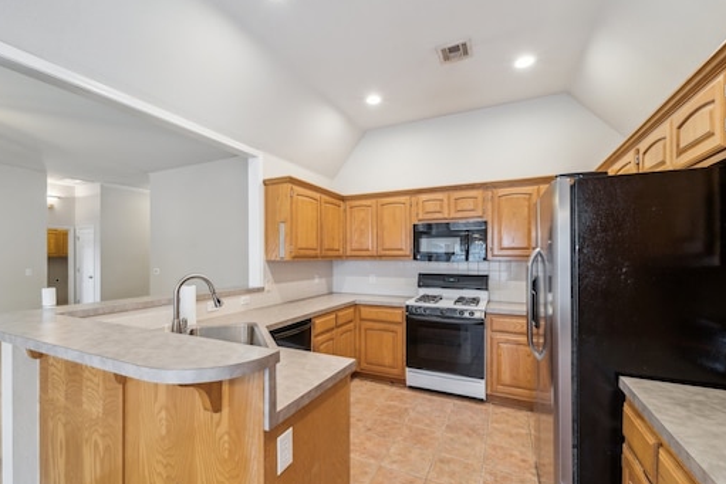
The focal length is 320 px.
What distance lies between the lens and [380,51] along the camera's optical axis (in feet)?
8.97

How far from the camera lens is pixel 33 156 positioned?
4698 mm

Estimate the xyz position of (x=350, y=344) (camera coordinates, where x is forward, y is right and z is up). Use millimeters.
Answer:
(3530, -161, -1168)

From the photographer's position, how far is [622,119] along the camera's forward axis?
308cm

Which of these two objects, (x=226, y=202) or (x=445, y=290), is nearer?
(x=445, y=290)

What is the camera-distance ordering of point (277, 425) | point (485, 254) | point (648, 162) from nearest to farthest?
point (277, 425), point (648, 162), point (485, 254)

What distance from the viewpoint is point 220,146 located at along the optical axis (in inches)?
119

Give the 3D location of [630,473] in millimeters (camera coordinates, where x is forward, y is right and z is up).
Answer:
(1228, 1008, -887)

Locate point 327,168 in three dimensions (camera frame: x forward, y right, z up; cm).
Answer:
(438, -50, 97)

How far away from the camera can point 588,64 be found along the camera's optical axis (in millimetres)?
2874

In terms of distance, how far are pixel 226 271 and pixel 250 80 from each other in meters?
2.75

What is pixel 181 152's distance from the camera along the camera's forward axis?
4373mm

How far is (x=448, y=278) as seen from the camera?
377 centimetres

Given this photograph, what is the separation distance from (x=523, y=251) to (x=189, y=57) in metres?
3.31

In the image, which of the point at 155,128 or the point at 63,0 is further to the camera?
the point at 155,128

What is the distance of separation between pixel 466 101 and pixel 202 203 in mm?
3860

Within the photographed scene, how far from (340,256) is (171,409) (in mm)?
3098

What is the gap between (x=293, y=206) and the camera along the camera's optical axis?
331cm

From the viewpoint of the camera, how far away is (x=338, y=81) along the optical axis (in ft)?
10.3

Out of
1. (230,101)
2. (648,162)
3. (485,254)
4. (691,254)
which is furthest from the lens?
(485,254)

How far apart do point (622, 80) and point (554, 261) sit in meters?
2.08

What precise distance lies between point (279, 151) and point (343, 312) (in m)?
1.93

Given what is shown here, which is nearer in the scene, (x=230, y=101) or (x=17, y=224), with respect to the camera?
(x=230, y=101)
